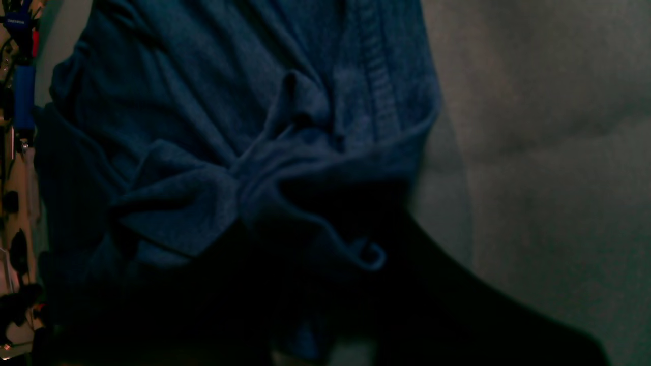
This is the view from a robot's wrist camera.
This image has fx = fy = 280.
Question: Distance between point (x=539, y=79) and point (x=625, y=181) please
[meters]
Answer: 0.036 meters

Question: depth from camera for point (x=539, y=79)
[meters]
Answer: 0.082 meters

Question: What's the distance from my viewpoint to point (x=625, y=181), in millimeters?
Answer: 73 millimeters

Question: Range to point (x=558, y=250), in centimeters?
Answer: 8.0 centimeters

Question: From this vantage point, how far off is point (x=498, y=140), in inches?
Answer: 3.5 inches

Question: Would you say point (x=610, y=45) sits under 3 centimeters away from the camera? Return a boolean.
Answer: false

